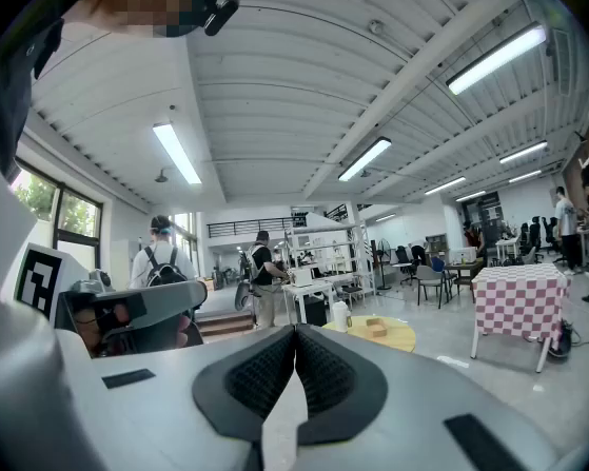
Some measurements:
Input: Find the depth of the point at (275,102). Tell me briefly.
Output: The depth is 1.48 metres.
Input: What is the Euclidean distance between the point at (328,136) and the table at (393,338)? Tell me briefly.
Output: The distance is about 2.52 metres.
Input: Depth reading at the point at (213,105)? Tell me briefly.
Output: 1.34 metres or so.
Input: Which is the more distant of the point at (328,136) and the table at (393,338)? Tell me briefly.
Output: The point at (328,136), I'd say.
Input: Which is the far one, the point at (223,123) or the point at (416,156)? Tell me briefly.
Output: The point at (416,156) is deeper.
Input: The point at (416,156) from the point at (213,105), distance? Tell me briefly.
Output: Looks like 3.66 metres.
